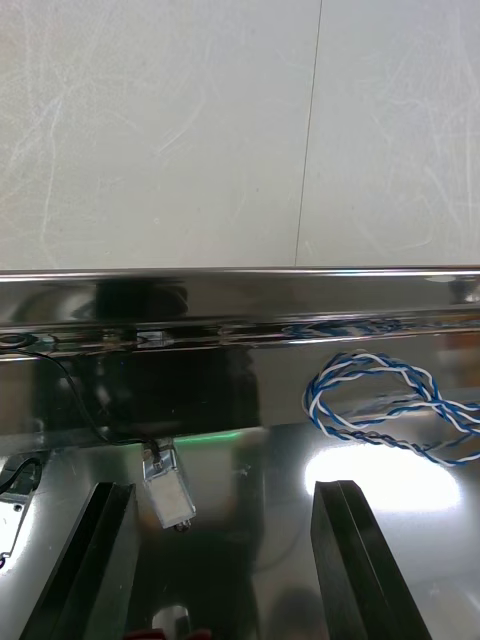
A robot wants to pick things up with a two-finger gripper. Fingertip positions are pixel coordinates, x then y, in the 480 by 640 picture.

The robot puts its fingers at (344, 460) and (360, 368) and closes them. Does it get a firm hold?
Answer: Yes

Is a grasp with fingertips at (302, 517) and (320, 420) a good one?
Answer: No

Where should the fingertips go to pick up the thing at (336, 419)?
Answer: [[348, 450], [355, 379]]

